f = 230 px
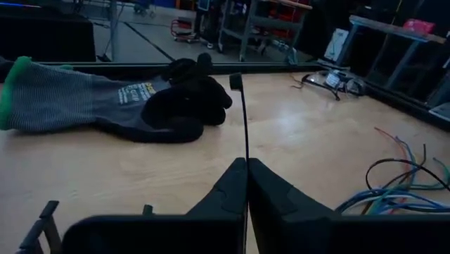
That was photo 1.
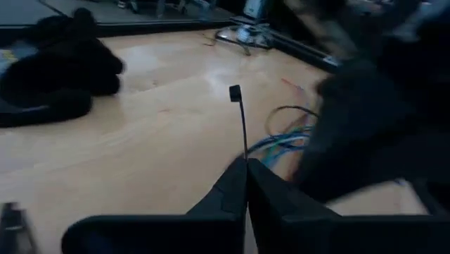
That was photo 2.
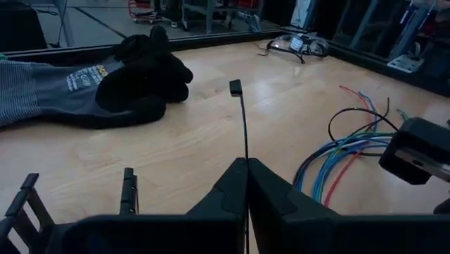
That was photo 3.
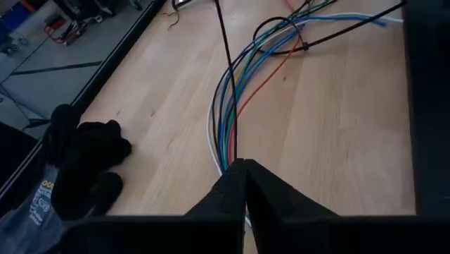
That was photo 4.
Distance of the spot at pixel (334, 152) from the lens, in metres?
around 0.19 m

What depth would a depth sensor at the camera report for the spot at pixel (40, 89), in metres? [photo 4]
around 2.62 m

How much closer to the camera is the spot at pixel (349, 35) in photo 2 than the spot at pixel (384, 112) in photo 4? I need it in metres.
0.07 m

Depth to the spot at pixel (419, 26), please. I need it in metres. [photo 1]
around 2.47 m

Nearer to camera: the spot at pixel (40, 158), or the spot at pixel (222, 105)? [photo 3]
the spot at pixel (40, 158)

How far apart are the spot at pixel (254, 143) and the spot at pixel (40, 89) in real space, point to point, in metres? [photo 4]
around 3.29 m

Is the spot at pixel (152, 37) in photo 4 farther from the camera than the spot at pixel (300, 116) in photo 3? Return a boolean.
true

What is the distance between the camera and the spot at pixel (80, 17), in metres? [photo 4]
around 3.18 m

